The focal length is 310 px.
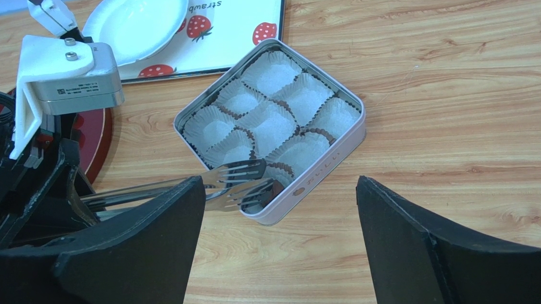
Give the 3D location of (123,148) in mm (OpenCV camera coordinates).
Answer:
(-228, -5, 489)

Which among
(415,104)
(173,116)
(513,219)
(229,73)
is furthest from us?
(173,116)

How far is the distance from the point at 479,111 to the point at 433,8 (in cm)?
17.6

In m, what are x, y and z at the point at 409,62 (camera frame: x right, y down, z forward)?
(0.189, -0.121, 0.412)

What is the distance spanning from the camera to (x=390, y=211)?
0.098 metres

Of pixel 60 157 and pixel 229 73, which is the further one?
pixel 229 73

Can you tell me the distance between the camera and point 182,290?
122 mm

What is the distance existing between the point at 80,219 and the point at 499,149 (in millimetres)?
416

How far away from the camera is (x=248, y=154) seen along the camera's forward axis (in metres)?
0.391

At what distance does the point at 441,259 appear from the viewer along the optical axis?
0.066 m

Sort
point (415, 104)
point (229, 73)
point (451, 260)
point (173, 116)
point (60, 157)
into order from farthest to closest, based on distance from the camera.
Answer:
point (173, 116)
point (229, 73)
point (415, 104)
point (60, 157)
point (451, 260)

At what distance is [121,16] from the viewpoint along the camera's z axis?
58.4 centimetres

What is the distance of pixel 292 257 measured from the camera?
14.02 inches

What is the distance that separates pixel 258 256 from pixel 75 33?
28.3 centimetres

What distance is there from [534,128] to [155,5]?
610 millimetres

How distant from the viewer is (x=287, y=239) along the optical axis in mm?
366

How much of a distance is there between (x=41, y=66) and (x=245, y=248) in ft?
0.918

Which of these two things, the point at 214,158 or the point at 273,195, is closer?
the point at 273,195

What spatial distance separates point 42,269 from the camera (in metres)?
0.054

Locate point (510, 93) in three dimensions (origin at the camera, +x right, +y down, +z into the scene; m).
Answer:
(0.288, -0.071, 0.360)

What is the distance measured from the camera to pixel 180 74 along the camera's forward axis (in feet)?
1.664

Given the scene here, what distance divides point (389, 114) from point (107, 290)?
38.0 cm

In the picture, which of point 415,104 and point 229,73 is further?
point 229,73
